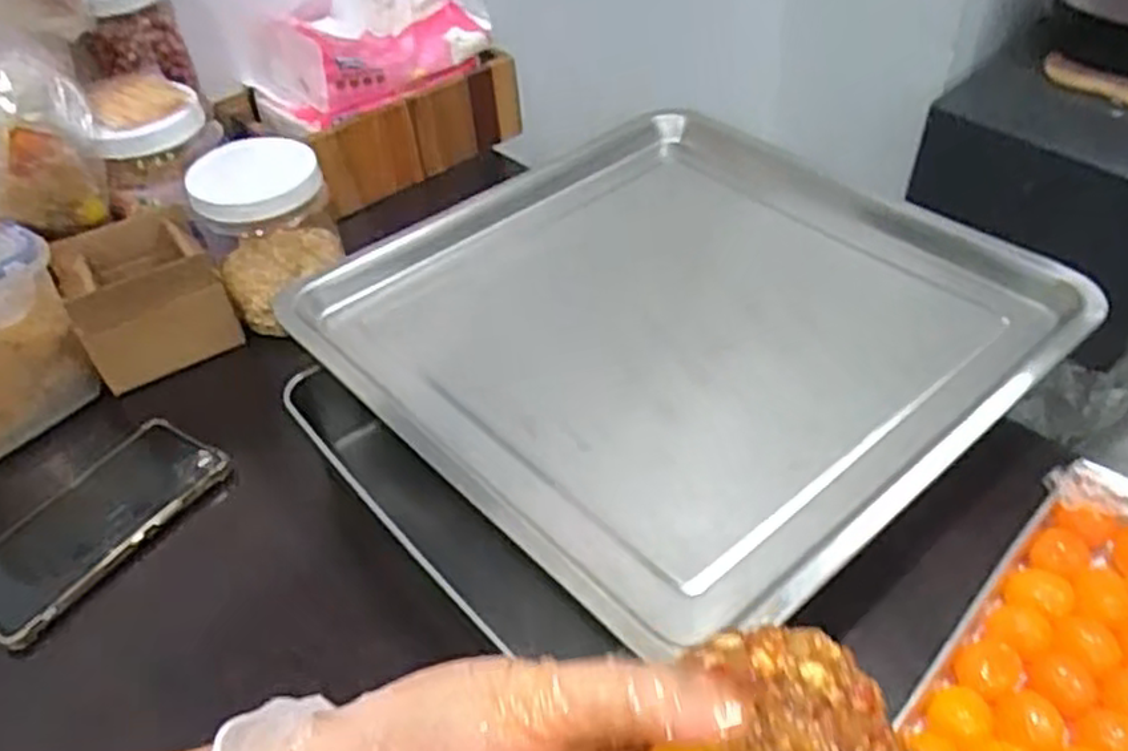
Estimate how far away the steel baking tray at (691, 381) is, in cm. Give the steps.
Opposite edges: (635, 655), (1039, 256)
Physical size ≈ 37.1 cm
Apparent size = √((1039 - 635)² + (655 - 256)²) = 568 px
Focal length ≈ 880 px
Distance = focal length × physical size / apparent size = 880 × 37.1 / 568 = 57.5 cm
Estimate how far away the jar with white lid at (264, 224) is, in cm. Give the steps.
Opposite edges: (196, 159), (285, 336)
Physical size ≈ 15.3 cm
Apparent size = √((285 - 196)² + (336 - 159)²) = 198 px
Distance = focal length × physical size / apparent size = 880 × 15.3 / 198 = 68.0 cm
